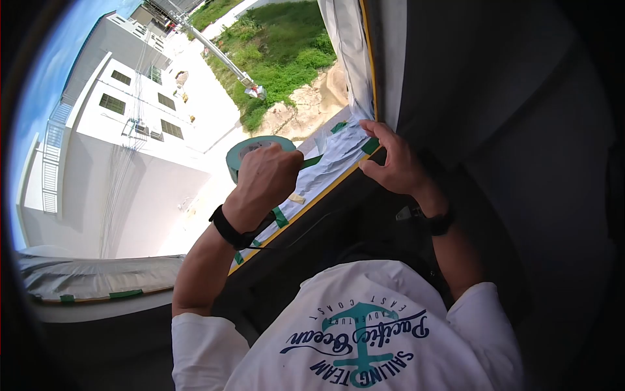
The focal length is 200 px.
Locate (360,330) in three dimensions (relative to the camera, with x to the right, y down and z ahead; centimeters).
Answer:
(6.0, 18.4, 22.1)

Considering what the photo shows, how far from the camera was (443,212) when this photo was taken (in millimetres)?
259

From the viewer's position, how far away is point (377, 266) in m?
0.378

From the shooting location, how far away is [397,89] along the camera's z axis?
37.9cm

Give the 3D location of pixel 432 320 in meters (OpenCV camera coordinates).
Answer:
(0.156, 0.171, 0.198)

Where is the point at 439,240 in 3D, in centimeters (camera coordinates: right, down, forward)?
(22.4, 8.4, 31.0)

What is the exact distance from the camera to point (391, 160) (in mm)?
273

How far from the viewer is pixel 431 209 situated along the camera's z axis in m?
0.264

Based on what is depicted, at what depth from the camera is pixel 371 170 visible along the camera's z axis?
283 mm

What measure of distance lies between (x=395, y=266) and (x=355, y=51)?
1.470ft

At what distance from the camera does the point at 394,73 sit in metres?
0.335

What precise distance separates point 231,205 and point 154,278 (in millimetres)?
638

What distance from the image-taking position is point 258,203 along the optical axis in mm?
256

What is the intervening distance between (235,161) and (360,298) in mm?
313

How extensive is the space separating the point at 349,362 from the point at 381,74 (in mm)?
515

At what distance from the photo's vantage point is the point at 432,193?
0.261 meters
